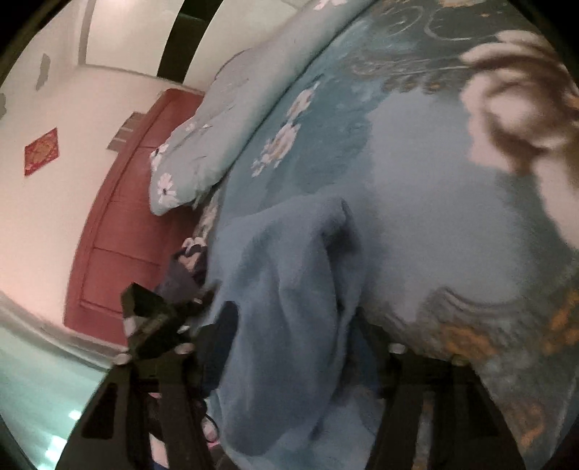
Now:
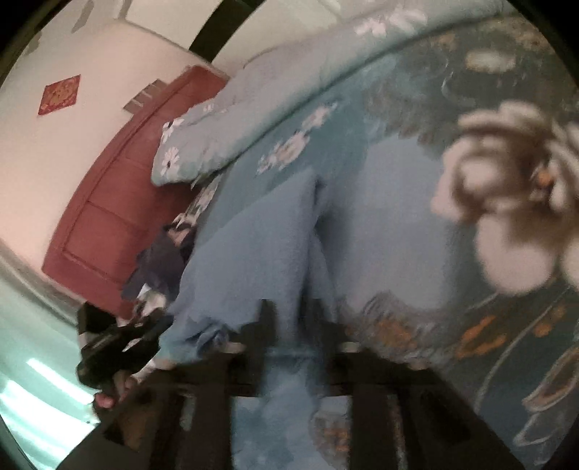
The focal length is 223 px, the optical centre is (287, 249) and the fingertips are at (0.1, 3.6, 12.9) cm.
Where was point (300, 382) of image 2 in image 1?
[354, 414]
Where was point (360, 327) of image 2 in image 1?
[420, 340]
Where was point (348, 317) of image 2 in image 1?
[400, 330]
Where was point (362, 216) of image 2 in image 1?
[387, 194]
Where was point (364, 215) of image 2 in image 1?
[390, 192]
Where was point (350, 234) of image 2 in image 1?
[380, 222]
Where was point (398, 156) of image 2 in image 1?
[408, 113]
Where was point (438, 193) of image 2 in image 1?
[472, 142]
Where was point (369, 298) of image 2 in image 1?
[422, 301]
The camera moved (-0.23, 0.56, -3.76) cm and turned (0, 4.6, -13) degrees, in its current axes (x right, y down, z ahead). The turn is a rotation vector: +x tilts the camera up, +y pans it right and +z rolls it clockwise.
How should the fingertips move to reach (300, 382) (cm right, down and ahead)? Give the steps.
Same point in image 1: (354, 414)
Lens distortion: too large to triangulate
Depth by eye ≈ 13.4 cm
Right of the camera ≈ 0.9 cm
Down from the camera ≈ 9.1 cm
Offset = (right, down, depth) − fingertips = (0.9, 9.1, 13.4) − (0.1, 3.6, 12.9) = (0.8, 5.5, 0.5) cm
If I closed now, would that point be between the fingertips? no
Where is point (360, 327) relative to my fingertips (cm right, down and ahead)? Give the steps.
Same point in image 1: (420, 340)
Lens distortion: too large to triangulate
Depth by eye ≈ 12.3 cm
Right of the camera ≈ 4.4 cm
Down from the camera ≈ 4.7 cm
Offset = (right, down, depth) − fingertips = (4.4, 4.7, 12.3) − (0.1, 3.6, 12.9) = (4.3, 1.1, -0.6) cm
If I closed now, would that point be between the fingertips? maybe
